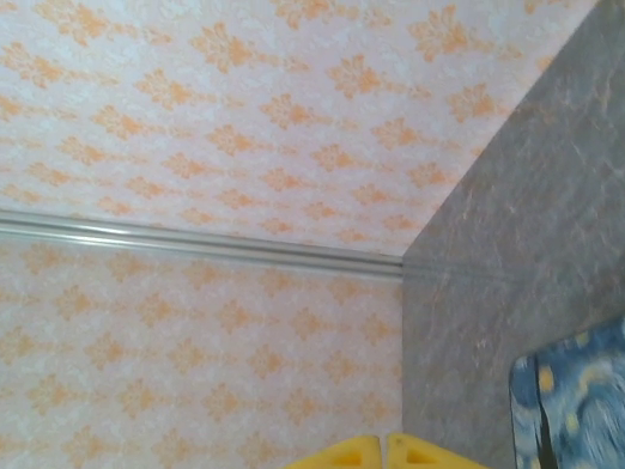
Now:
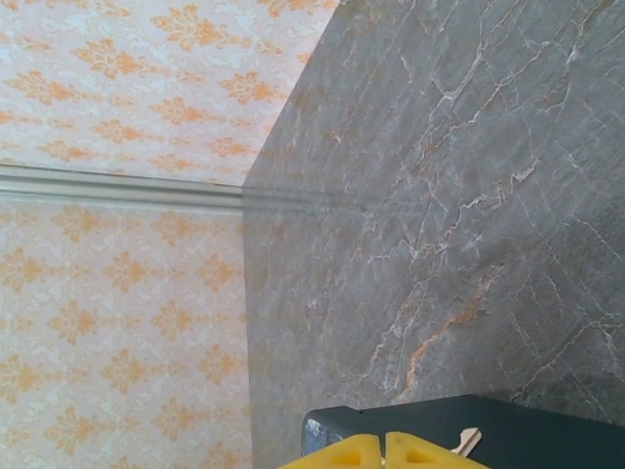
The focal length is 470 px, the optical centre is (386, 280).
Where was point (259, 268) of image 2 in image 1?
[419, 322]
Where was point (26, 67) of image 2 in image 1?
[276, 166]
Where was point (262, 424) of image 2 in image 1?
hidden
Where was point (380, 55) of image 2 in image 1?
[554, 146]
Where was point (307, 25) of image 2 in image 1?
[482, 127]
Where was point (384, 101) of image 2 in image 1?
[559, 178]
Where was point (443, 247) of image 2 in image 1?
[616, 281]
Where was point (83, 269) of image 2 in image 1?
[275, 319]
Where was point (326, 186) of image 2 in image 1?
[498, 246]
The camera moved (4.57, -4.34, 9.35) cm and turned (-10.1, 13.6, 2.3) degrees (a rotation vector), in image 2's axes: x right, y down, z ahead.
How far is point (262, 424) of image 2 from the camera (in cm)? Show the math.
In image 1: hidden, so can't triangulate
Estimated depth ≈ 56.9 cm
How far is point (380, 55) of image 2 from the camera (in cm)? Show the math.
In image 1: (554, 146)
Lens distortion: small
With the camera's turn undone = (554, 146) rotated by (10.1, -13.6, -2.3) degrees = (436, 56)
Disparity in x = 436 - 380 = 56 px
Pixels from centre = 436 - 386 = 50 px
Depth = (focal length · move right - pixels from centre · move ahead) / disparity = (470 · 4.57 - 50 · 9.35) / 56 = (2147.9 - 467.5) / 56 = 1680.4 / 56 = 30.0 cm
